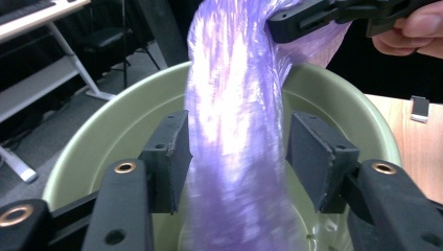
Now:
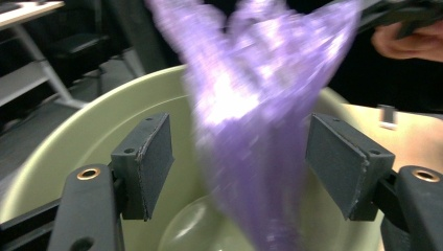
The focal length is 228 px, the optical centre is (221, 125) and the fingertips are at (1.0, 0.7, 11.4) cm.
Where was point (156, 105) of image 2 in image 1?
[176, 97]
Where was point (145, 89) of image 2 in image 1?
[166, 82]
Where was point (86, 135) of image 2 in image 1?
[114, 125]
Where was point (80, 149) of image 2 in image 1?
[109, 138]
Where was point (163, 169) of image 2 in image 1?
[185, 165]
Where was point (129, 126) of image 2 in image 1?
[151, 118]
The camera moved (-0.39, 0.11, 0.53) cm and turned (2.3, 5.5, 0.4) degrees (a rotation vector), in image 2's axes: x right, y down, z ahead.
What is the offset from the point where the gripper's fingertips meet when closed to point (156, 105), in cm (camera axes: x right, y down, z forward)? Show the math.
In image 1: (176, 97)
Lens distortion: small
With the camera's turn undone = (176, 97) rotated by (-2.3, -5.5, -0.4) degrees = (153, 106)
Shift in x = 153 − 156 = -3 px, too small to triangulate
Depth by eye ≈ 23.1 cm
Right of the camera = (x − centre x) × depth / focal length = (156 − 221) × 23.1 / 228 = -6.6 cm
Down from the camera = (y − centre y) × depth / focal length = (105 − 125) × 23.1 / 228 = -2.0 cm
From the fingertips = (right, down, depth) − fingertips = (-6.6, -2.0, 23.1) − (1.0, 0.7, 11.4) = (-7.6, -2.7, 11.7) cm
Between the fingers? no
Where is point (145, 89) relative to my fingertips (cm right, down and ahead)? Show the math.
In image 1: (166, 82)
Lens distortion: small
With the camera's turn undone = (166, 82) rotated by (-2.3, -5.5, -0.4) degrees = (142, 91)
Shift in x = 142 − 145 = -3 px, too small to triangulate
Depth by eye ≈ 21.9 cm
Right of the camera = (x − centre x) × depth / focal length = (145 − 221) × 21.9 / 228 = -7.3 cm
Down from the camera = (y − centre y) × depth / focal length = (89 − 125) × 21.9 / 228 = -3.5 cm
From the fingertips = (right, down, depth) − fingertips = (-7.3, -3.5, 21.9) − (1.0, 0.7, 11.4) = (-8.3, -4.2, 10.5) cm
Between the fingers? no
